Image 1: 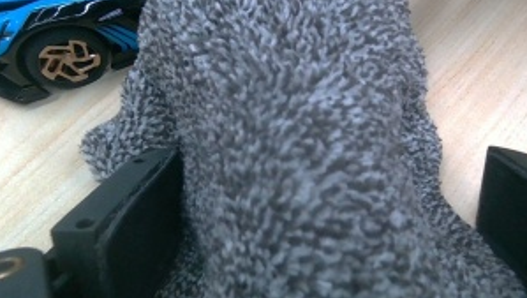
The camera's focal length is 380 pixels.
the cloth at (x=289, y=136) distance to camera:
2.0 inches.
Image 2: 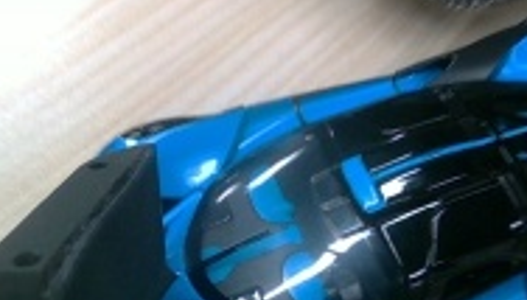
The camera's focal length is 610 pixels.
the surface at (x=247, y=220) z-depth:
4.3 inches.
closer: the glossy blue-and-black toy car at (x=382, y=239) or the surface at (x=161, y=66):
The glossy blue-and-black toy car at (x=382, y=239).
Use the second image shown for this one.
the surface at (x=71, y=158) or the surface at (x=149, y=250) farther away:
The surface at (x=71, y=158).
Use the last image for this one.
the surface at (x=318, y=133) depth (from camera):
4.6 inches.
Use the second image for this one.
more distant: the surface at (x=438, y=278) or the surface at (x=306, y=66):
The surface at (x=306, y=66).
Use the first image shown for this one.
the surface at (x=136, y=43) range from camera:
4.6 inches.
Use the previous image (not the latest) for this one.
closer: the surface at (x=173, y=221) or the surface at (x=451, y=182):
The surface at (x=173, y=221).
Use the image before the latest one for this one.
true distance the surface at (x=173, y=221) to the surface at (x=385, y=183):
2.0 inches.
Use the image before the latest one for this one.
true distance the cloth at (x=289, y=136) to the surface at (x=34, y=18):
3.8 inches.
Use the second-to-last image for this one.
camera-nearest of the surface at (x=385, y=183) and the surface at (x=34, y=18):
The surface at (x=385, y=183).
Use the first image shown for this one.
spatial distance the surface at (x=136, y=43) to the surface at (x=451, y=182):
4.0 inches.
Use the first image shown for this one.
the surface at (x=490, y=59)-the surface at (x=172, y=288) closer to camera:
The surface at (x=172, y=288).
